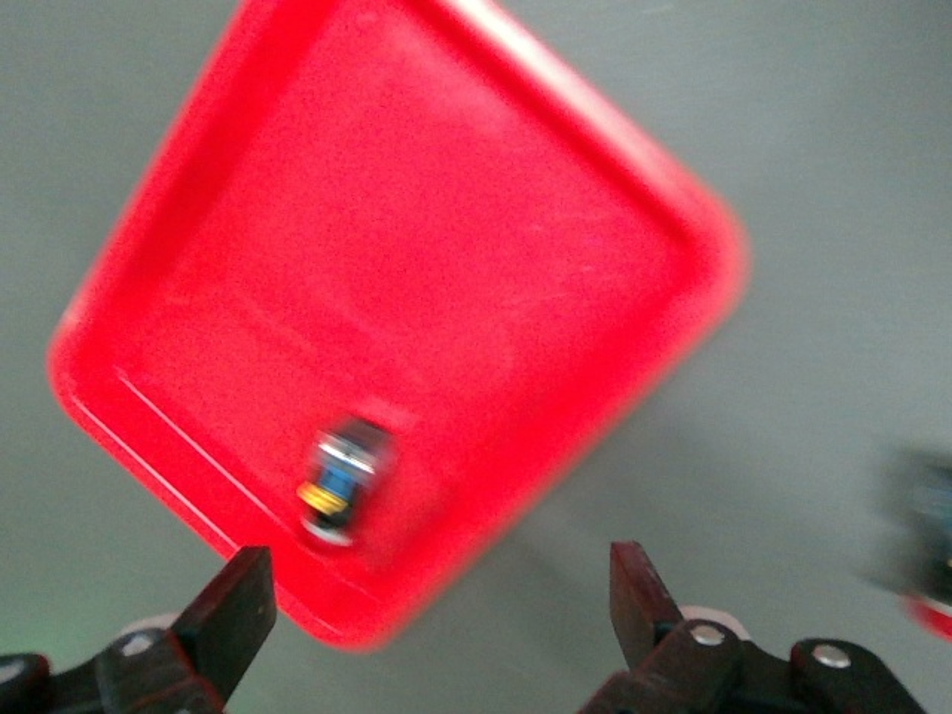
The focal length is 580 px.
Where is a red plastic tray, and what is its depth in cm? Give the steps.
Position in the image: (448, 268)
Edge pixels: (170, 508), (568, 65)
Size in pixels = √((568 - 170)² + (508 - 65)²) = 596 px
Physical size ≈ 33.0 cm
Distance = focal length × physical size / size in pixels = 580 × 33.0 / 596 = 32.1 cm
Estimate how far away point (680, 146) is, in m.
0.271
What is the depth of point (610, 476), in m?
0.316
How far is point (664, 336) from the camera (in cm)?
27.7
